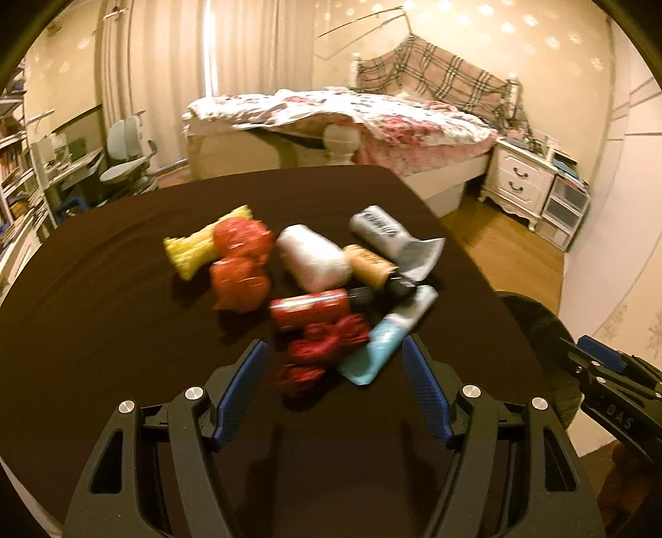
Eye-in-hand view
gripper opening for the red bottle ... 1.9 centimeters.
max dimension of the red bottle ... 6.8 centimeters.
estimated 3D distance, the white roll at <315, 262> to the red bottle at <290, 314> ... 4.1 centimeters.
